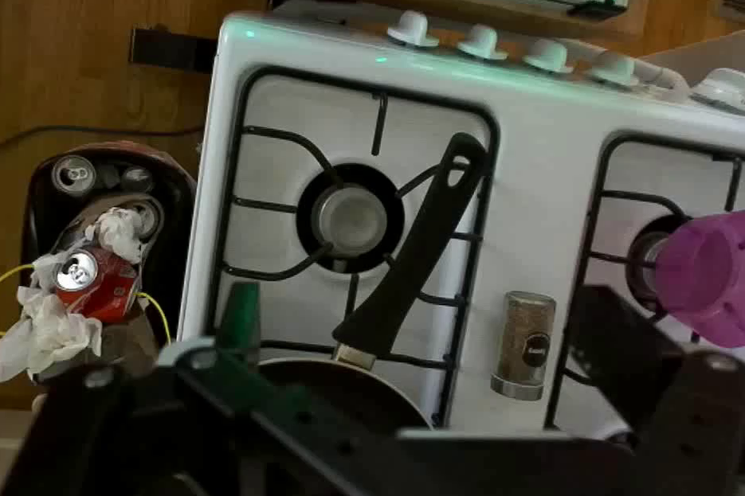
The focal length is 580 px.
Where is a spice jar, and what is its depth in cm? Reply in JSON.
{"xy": [524, 345], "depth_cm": 52.7}
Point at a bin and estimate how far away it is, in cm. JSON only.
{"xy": [108, 163], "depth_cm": 89.1}
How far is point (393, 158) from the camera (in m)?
0.519
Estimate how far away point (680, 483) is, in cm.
7.6
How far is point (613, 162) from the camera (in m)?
0.546
